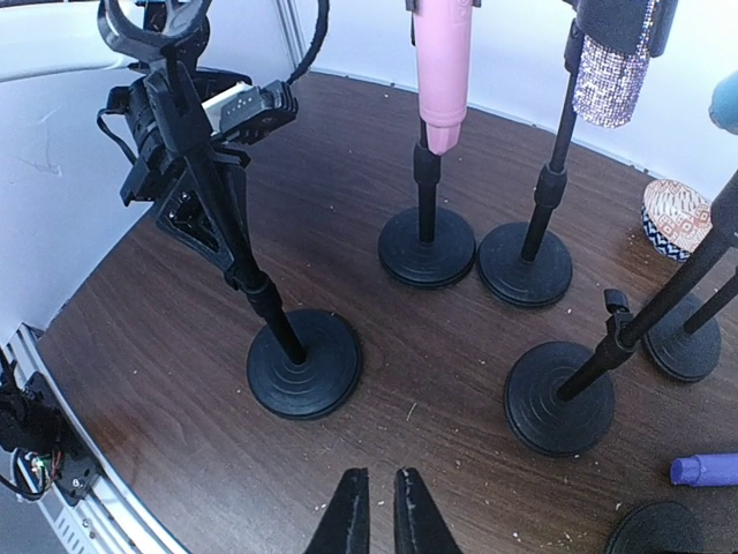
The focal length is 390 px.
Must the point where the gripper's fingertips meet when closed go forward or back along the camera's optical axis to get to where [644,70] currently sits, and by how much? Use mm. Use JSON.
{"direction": "forward", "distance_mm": 60}

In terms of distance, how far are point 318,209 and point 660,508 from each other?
50.5 cm

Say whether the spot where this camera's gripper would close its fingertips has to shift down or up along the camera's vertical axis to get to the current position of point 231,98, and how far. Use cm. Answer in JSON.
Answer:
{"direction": "up", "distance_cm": 17.6}

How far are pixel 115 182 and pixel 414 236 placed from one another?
47.7 cm

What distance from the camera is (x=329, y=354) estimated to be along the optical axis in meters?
0.364

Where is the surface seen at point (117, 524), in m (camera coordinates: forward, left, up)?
(0.290, 0.271, -0.263)

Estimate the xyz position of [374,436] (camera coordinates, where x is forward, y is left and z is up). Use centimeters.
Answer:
(33.3, 0.0, -14.7)

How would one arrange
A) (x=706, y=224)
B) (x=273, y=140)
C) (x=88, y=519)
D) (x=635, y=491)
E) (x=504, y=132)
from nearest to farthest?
(x=635, y=491), (x=88, y=519), (x=706, y=224), (x=504, y=132), (x=273, y=140)

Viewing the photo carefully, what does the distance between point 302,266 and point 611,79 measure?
1.189 ft

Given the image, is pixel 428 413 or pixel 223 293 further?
pixel 223 293

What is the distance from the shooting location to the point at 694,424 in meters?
0.288

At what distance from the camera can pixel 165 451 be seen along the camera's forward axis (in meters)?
0.335

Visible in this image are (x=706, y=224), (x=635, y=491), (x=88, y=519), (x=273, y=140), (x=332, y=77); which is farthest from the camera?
(x=332, y=77)

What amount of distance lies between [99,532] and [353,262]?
427mm

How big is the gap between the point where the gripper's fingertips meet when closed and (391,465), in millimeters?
253

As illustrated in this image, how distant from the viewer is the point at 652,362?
0.329m

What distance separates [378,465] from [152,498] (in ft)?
0.775

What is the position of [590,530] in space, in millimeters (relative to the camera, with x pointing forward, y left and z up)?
(258, -191, -226)

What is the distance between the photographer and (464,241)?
418 millimetres

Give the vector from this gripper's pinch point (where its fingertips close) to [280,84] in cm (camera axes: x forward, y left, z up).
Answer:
(13.8, 6.3, 17.8)

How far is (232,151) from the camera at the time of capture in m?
0.301

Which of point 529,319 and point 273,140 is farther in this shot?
point 273,140

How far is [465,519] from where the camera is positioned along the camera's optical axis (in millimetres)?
283

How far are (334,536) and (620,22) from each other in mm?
217

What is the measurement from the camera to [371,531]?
286 millimetres

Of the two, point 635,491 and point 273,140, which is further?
point 273,140

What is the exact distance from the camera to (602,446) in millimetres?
298
